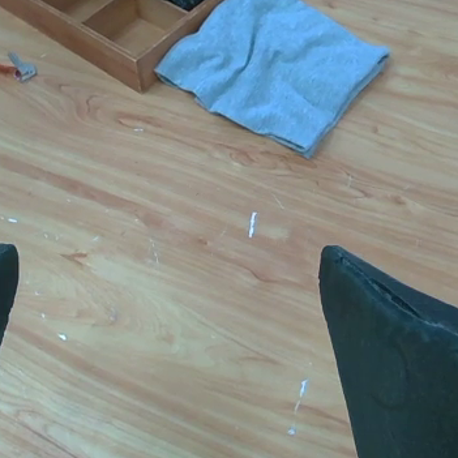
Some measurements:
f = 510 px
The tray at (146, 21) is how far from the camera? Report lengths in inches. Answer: roughly 23.7 inches
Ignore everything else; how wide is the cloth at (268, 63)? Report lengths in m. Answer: roughly 0.177 metres
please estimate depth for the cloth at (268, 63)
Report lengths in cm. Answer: roughly 52.7 centimetres
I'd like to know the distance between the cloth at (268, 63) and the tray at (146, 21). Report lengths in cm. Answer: roughly 16.7 centimetres
